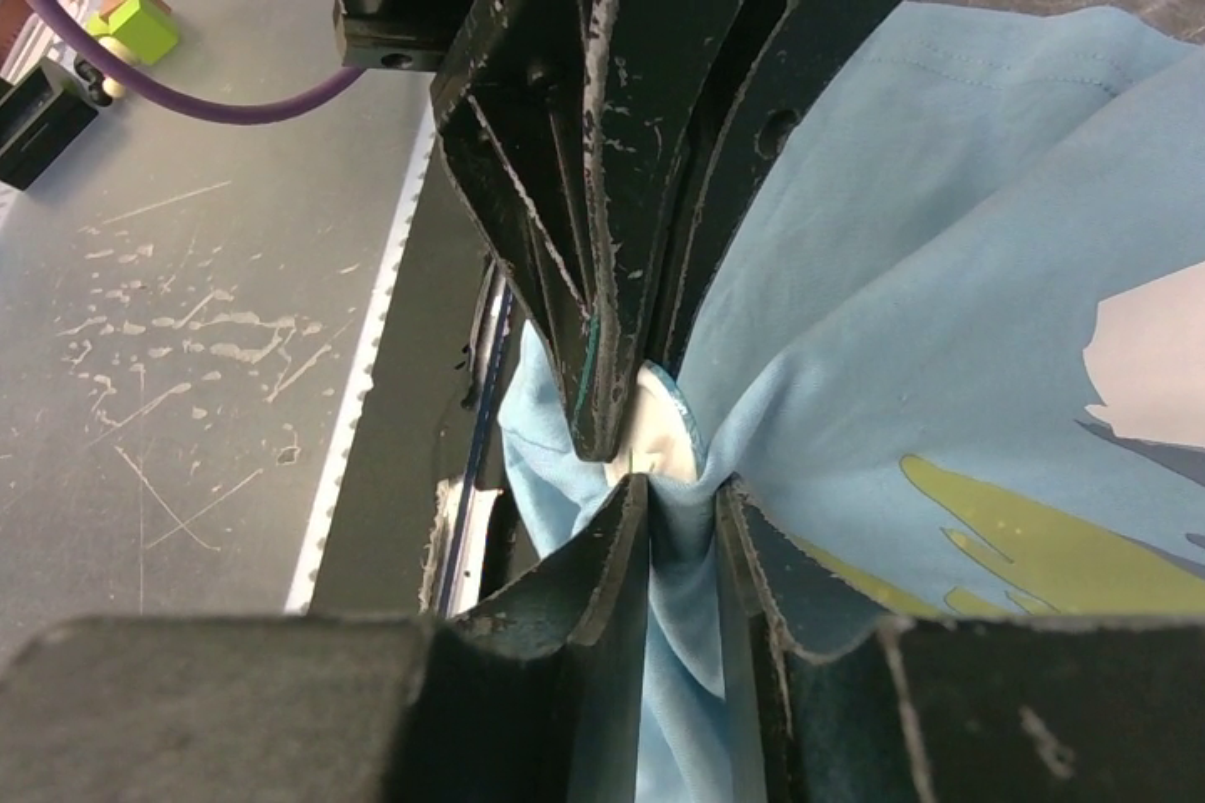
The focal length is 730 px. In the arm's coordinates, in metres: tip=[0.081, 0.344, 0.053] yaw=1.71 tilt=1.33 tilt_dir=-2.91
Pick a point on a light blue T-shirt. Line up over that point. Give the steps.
Light blue T-shirt: at (1040, 380)
Spot straight below the gripper: (681, 485)
Gap right in the image ≈ 0.076 m
Gap up in the image ≈ 0.028 m
Image right, in the arm's axes = (cos(yaw), sin(yaw)) = (cos(1.71), sin(1.71)) = (-0.139, 0.990)
Image up, in the arm's axes = (-sin(yaw), cos(yaw)) = (-0.990, -0.139)
Move = gap right * image right + gap up * image up = 0.076 * (-0.139, 0.990) + 0.028 * (-0.990, -0.139) = (-0.038, 0.071) m
Goal = tip + move = (0.081, 0.344) + (-0.038, 0.071) = (0.043, 0.415) m
Distance to move = sqrt((-0.038)^2 + 0.071^2) = 0.081 m
Lined up to begin with (within 0.02 m)? 0.081 >= 0.02, so no
